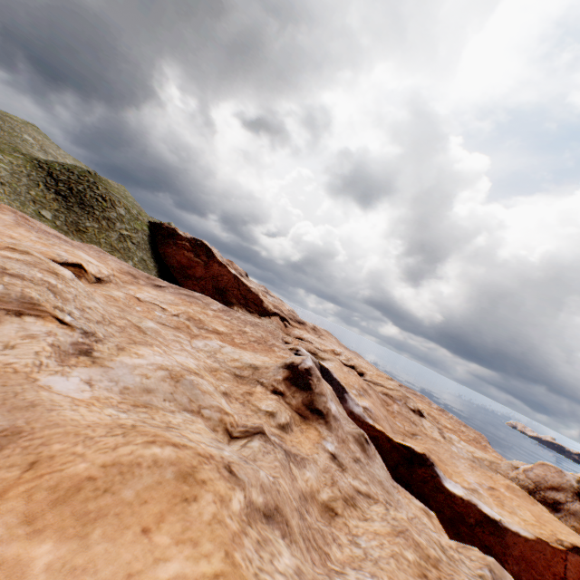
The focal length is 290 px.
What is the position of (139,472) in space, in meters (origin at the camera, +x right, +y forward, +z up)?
(-3.22, 6.20, -3.90)

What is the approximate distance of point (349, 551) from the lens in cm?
982

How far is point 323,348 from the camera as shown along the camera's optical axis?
1772 inches

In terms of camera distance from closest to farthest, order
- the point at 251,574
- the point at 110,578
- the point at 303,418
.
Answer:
1. the point at 110,578
2. the point at 251,574
3. the point at 303,418

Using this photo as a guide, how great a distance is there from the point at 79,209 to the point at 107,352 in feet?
111

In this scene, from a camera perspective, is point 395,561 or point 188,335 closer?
point 395,561

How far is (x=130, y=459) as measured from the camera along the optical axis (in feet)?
21.0

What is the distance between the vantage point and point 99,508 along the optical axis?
524 cm

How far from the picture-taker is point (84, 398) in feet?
28.7

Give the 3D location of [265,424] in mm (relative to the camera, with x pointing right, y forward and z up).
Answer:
(-1223, 14227, -6602)

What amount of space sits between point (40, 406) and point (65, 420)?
0.82 m

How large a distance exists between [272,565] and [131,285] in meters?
27.2

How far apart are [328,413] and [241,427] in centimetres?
754

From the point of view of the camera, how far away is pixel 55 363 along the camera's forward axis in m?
9.67

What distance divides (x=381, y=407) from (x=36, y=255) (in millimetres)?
31957

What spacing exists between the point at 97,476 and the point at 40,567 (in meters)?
1.64

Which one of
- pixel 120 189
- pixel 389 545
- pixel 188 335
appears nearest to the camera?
pixel 389 545

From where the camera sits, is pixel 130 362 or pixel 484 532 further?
pixel 484 532

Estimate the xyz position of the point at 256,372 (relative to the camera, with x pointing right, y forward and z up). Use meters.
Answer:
(-2.26, 19.80, -5.66)

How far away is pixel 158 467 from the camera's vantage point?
21.3 feet

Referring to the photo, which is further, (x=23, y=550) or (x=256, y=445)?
(x=256, y=445)

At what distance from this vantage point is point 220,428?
38.2ft

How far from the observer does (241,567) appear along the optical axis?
519 centimetres
